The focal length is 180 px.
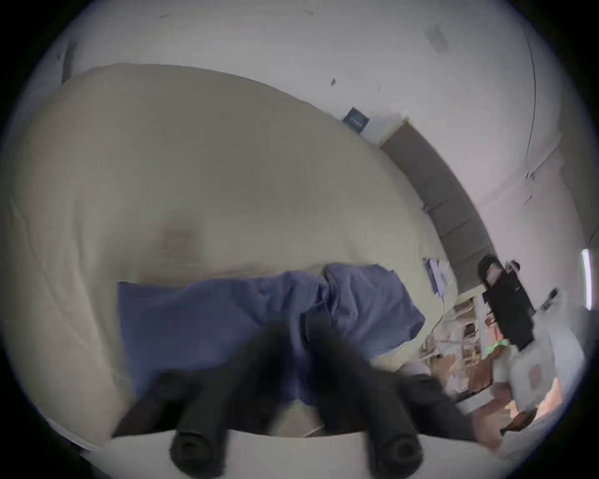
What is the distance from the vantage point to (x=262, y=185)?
282mm

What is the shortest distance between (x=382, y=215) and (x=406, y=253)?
139 millimetres

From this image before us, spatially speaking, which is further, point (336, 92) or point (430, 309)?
point (336, 92)

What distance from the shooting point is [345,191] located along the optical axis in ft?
1.423

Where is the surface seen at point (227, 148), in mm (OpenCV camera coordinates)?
(-133, -167, 278)

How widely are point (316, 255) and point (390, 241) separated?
0.289 m

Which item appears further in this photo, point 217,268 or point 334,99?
point 334,99

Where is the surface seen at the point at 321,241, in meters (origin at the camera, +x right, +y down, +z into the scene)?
(0.036, 0.003, 0.295)

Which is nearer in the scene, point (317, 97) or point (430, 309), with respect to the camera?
point (430, 309)

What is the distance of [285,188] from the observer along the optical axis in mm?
309

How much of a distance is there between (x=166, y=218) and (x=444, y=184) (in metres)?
1.167

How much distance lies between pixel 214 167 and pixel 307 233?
183 millimetres

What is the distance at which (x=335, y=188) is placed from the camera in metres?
0.411

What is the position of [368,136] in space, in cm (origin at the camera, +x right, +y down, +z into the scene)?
(51.5, -78.0, 111.4)

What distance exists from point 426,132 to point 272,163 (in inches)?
62.55

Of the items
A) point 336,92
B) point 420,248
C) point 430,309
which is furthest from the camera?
point 336,92

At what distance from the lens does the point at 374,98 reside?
83.1 centimetres

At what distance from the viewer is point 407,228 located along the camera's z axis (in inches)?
22.93

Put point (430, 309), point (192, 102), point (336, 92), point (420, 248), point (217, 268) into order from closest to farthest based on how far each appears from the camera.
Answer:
point (217, 268)
point (192, 102)
point (430, 309)
point (420, 248)
point (336, 92)

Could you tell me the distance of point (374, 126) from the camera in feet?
3.410

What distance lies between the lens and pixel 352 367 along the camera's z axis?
0.056 m

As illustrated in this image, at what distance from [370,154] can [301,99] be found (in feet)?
1.652

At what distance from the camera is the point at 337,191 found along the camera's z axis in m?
0.408
